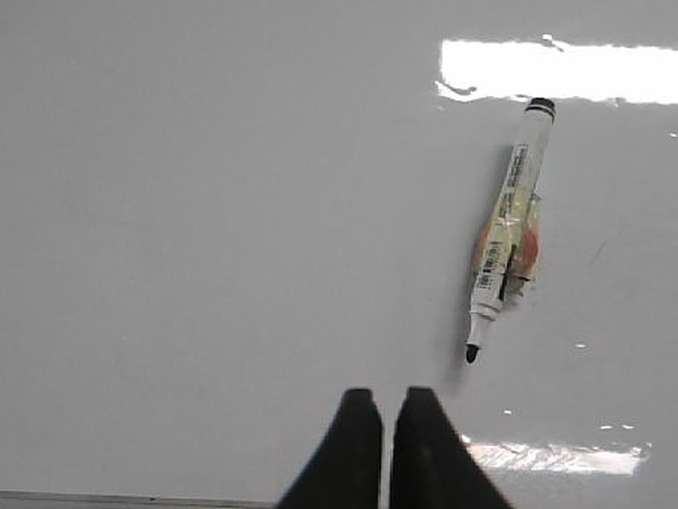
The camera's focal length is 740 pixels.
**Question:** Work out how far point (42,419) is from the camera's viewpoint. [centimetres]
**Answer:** 34.1 centimetres

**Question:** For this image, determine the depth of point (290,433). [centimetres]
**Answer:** 33.8 centimetres

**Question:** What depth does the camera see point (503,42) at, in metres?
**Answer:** 0.400 metres

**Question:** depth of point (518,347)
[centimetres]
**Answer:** 35.0 centimetres

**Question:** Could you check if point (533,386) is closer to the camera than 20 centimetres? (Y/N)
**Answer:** N

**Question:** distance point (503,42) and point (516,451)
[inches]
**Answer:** 8.5 inches

